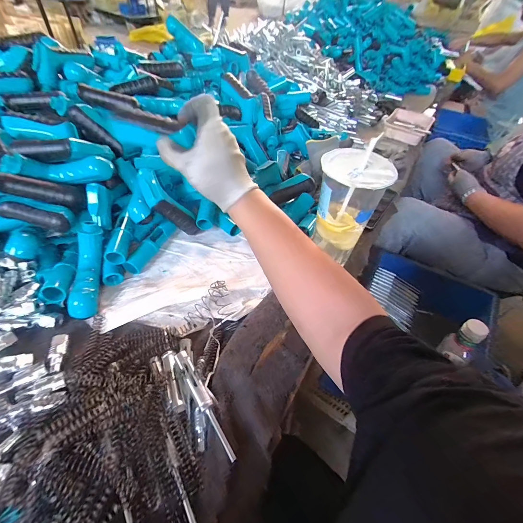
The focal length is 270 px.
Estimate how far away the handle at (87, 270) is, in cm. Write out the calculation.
Endpoints: (89, 221), (81, 319)
Real size ≈ 15.0 cm
Apparent size = sqrt((89 - 81)^2 + (319 - 221)^2) = 98 px
Distance from the camera = focal length * real size / apparent size = 270 * 15.0 / 98 = 41.3 cm
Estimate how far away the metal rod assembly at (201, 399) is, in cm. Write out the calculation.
Endpoints: (180, 351), (232, 463)
Real size ≈ 14.1 cm
Apparent size = sqrt((232 - 180)^2 + (463 - 351)^2) = 123 px
Distance from the camera = focal length * real size / apparent size = 270 * 14.1 / 123 = 31.0 cm
